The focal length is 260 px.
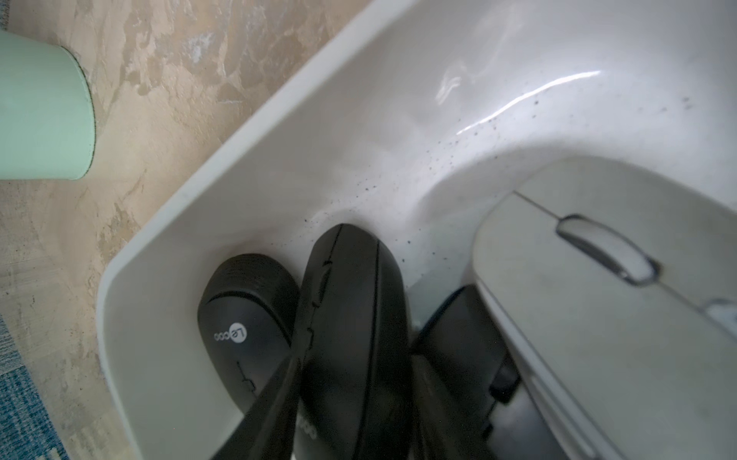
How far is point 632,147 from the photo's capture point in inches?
2.94

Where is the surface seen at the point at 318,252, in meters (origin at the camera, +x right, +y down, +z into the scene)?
(-0.017, 0.012, 0.113)

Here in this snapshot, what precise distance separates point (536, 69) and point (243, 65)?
12.9 cm

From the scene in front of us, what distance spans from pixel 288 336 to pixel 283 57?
11.8 cm

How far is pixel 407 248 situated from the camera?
10.8 centimetres

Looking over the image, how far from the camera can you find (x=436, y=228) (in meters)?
0.102

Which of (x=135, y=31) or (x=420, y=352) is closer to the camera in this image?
(x=420, y=352)

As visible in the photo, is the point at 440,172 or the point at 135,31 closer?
the point at 440,172

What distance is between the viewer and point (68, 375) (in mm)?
304

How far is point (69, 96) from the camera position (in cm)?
19.1

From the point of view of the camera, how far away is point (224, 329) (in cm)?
11.8

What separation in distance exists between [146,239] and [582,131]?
14.3cm

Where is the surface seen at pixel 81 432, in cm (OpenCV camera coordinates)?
(-33.6, 24.0, 31.4)

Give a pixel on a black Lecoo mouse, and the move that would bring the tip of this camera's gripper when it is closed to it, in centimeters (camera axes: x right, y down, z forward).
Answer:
(242, 314), offset (-5.0, -1.3, 1.8)

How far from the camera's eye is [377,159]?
0.341 ft

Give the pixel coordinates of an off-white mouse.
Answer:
(599,311)

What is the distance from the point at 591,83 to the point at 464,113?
3.5 centimetres

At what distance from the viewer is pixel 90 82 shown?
0.190 meters
